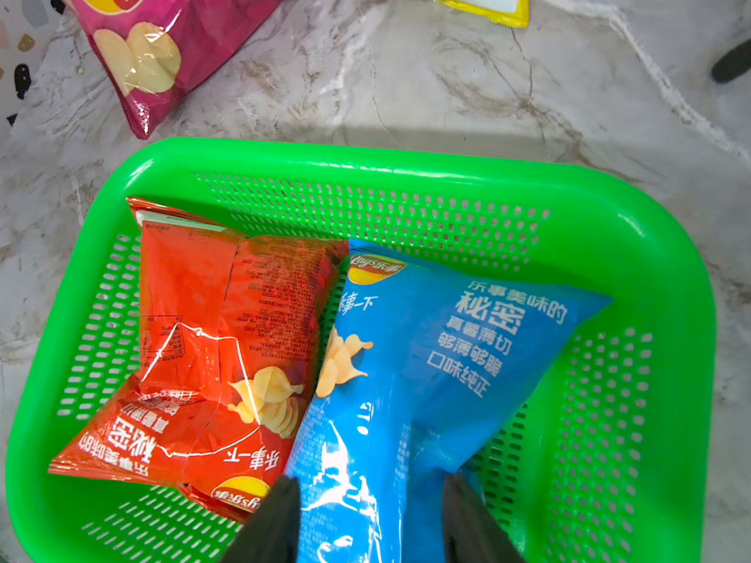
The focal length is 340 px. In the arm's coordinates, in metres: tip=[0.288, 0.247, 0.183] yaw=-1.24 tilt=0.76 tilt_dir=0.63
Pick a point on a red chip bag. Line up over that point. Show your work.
Red chip bag: at (220, 334)
Going straight down, the gripper lands at: (412, 451)
Gap right in the image: about -0.122 m
Gap up in the image: about 0.058 m
Image right, in the arm's axes = (cos(yaw), sin(yaw)) = (cos(-1.24), sin(-1.24)) = (0.325, -0.946)
Image up, in the arm's axes = (-sin(yaw), cos(yaw)) = (0.946, 0.325)
Move = gap right * image right + gap up * image up = -0.122 * (0.325, -0.946) + 0.058 * (0.946, 0.325) = (0.015, 0.134) m
New position = tip + move = (0.288, 0.247) + (0.015, 0.134) = (0.303, 0.381) m
Distance to move = sqrt(0.015^2 + 0.134^2) = 0.135 m
Lined up to begin with (within 0.02 m)? 0.135 >= 0.02, so no
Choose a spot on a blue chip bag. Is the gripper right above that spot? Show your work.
Blue chip bag: at (445, 355)
Going straight down, the gripper lands at: (412, 451)
Gap right in the image: about 0.017 m
Gap up in the image: about 0.043 m
Image right, in the arm's axes = (cos(yaw), sin(yaw)) = (cos(-1.24), sin(-1.24)) = (0.325, -0.946)
Image up, in the arm's axes = (-sin(yaw), cos(yaw)) = (0.946, 0.325)
Move = gap right * image right + gap up * image up = 0.017 * (0.325, -0.946) + 0.043 * (0.946, 0.325) = (0.046, -0.002) m
New position = tip + move = (0.288, 0.247) + (0.046, -0.002) = (0.334, 0.245) m
Distance to move = sqrt(0.046^2 + (-0.002)^2) = 0.046 m
Lined up (within 0.02 m)? 0.046 >= 0.02, so no
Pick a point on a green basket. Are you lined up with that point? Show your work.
Green basket: at (418, 161)
Going straight down, the gripper lands at: (412, 451)
Gap right in the image: about 0.007 m
Gap up in the image: about 0.144 m
Image right, in the arm's axes = (cos(yaw), sin(yaw)) = (cos(-1.24), sin(-1.24)) = (0.325, -0.946)
Image up, in the arm's axes = (-sin(yaw), cos(yaw)) = (0.946, 0.325)
Move = gap right * image right + gap up * image up = 0.007 * (0.325, -0.946) + 0.144 * (0.946, 0.325) = (0.138, 0.040) m
New position = tip + move = (0.288, 0.247) + (0.138, 0.040) = (0.426, 0.287) m
Distance to move = sqrt(0.138^2 + 0.040^2) = 0.144 m
Lined up (within 0.02 m)? 0.144 >= 0.02, so no
